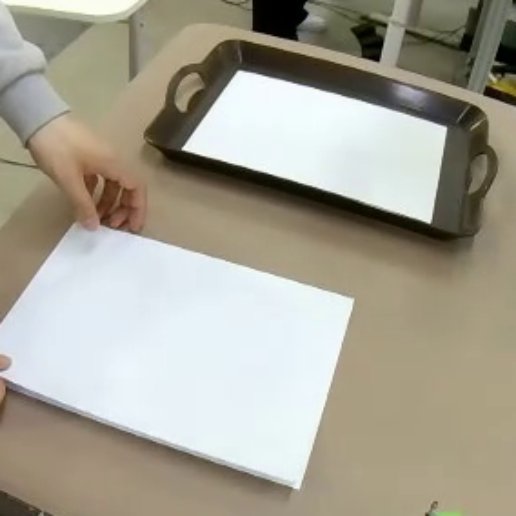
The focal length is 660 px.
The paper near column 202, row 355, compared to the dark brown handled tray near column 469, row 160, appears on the left side in the image.
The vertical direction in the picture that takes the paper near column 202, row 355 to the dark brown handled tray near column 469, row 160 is up.
